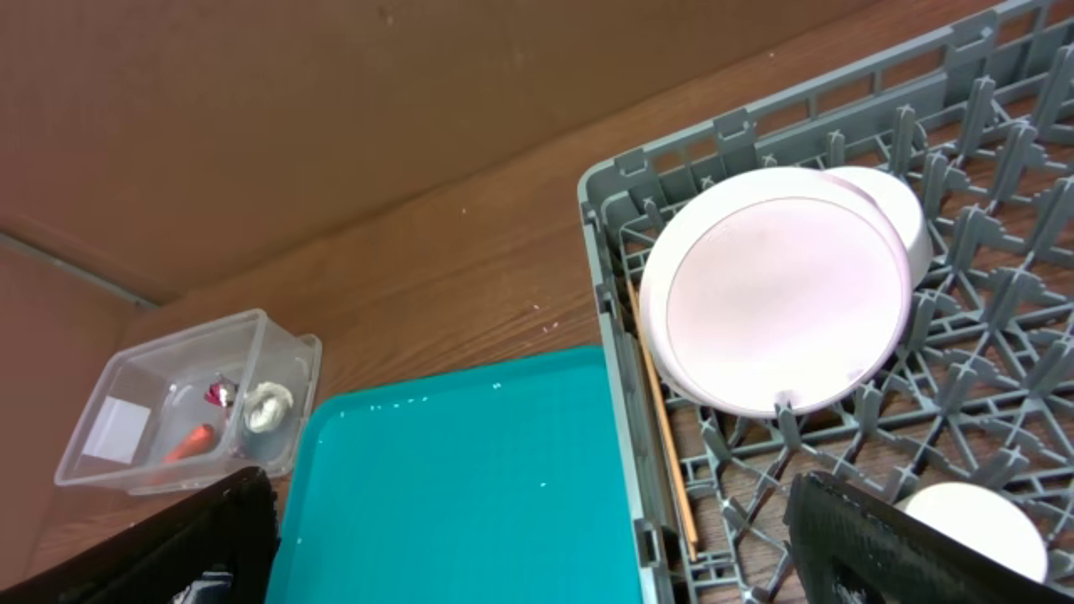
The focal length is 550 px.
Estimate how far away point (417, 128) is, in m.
0.704
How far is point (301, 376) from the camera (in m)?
0.695
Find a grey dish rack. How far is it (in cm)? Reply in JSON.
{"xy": [970, 153], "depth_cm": 45.8}
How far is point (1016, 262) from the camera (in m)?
0.413
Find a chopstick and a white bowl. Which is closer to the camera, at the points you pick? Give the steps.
Chopstick: at (688, 525), depth ≈ 41.3 cm
White bowl: at (777, 287), depth ≈ 36.2 cm
Compare the depths: 36.2 < 41.3
Closer: white bowl
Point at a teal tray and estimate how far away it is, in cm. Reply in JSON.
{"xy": [457, 502], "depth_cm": 53.3}
